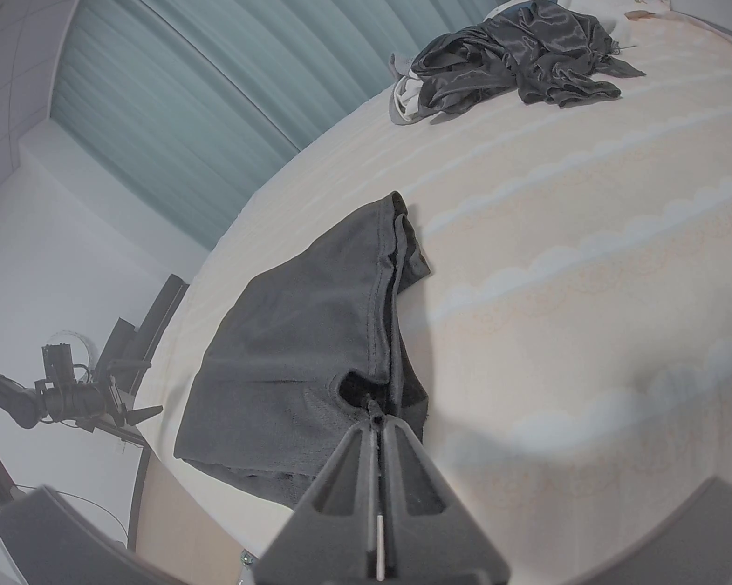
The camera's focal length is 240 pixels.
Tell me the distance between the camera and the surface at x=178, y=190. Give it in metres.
It's about 1.756 meters away.
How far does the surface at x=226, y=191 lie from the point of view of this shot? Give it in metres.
About 1.790 meters.
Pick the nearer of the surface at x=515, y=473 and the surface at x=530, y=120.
The surface at x=515, y=473 is closer to the camera.
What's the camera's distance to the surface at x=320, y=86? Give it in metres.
The camera is 1.169 meters from the surface at x=320, y=86.
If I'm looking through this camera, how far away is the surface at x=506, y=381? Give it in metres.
The surface at x=506, y=381 sits about 0.090 meters away.
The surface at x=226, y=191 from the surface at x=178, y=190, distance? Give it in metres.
~0.521 meters
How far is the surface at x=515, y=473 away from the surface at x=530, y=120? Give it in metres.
I'd say 0.276 meters.
